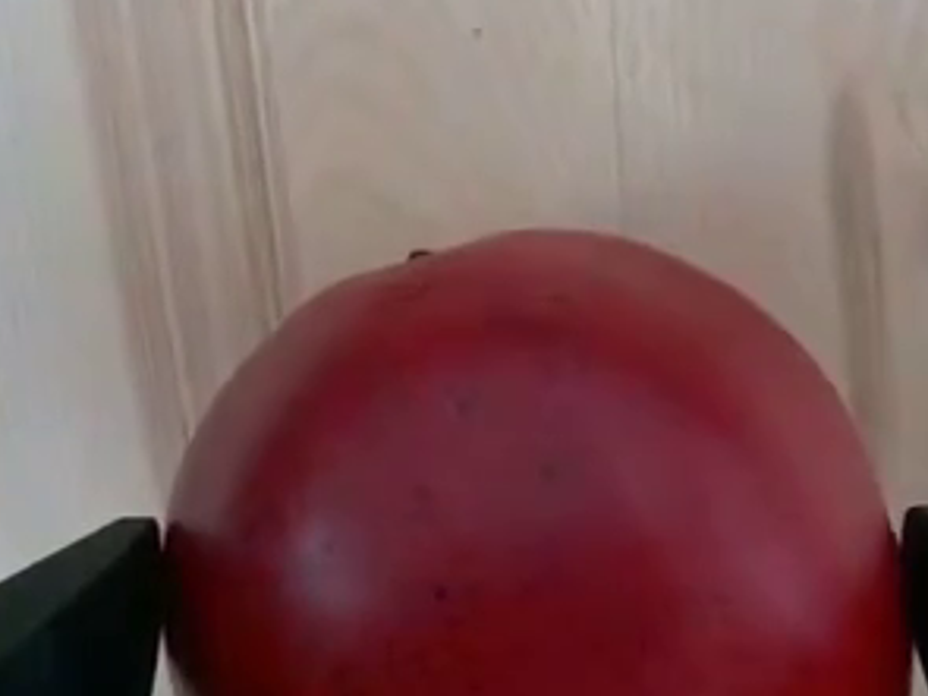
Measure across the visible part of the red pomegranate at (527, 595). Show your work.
True size: about 6.5 cm
Endpoints: (171, 595), (898, 595)
Size in the image = 898 - 171 = 727 px
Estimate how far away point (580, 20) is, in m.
0.13
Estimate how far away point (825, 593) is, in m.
0.08
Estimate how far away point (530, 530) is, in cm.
7.9
